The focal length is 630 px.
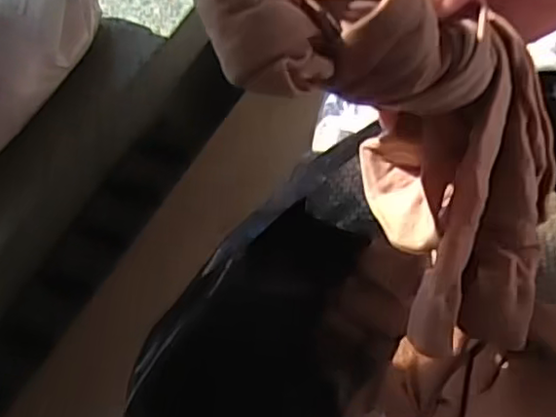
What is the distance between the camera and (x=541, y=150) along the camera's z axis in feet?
0.786

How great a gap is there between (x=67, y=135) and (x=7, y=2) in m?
0.091

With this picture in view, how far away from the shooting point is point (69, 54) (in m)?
0.372

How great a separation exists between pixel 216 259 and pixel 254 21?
11.2 centimetres

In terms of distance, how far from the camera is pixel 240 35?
0.171 metres

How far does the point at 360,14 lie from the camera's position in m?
0.176

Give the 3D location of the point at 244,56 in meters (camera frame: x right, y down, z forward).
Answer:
(-0.009, -0.042, 0.174)

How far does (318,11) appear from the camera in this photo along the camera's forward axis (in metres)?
0.184

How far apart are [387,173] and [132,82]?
22.2 centimetres

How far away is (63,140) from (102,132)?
2.8 cm

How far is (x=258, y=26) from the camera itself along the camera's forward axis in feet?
0.557

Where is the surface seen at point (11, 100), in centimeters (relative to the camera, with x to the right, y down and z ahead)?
(-14.7, -5.9, 33.5)

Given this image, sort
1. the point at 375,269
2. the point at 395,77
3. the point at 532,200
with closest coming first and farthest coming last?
the point at 395,77, the point at 532,200, the point at 375,269

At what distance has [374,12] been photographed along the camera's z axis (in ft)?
0.573

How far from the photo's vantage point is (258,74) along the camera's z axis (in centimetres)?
17.7

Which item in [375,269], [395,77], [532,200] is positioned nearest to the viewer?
[395,77]

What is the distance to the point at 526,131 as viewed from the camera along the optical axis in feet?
0.772

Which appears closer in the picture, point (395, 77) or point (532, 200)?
point (395, 77)

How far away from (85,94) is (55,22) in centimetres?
5.1

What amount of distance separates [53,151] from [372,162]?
0.205m

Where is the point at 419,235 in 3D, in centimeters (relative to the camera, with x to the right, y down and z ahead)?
(5.6, 1.1, 25.5)

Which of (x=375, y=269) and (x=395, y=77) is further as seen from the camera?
(x=375, y=269)
